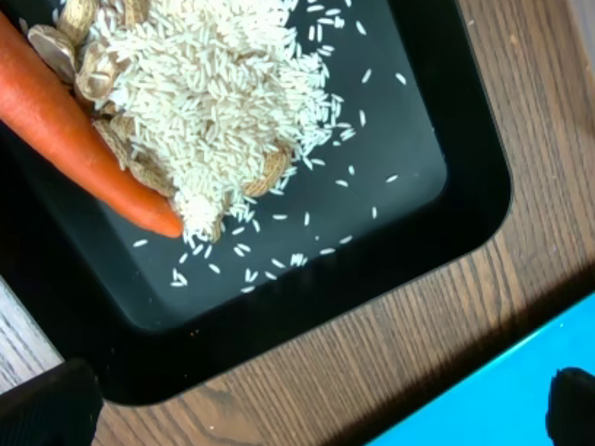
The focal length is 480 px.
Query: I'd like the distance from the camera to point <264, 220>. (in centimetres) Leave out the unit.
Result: 21.6
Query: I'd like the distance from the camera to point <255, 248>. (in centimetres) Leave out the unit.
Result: 22.0
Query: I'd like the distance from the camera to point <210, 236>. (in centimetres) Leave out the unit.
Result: 21.2
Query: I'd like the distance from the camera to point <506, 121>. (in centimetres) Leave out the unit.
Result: 21.8
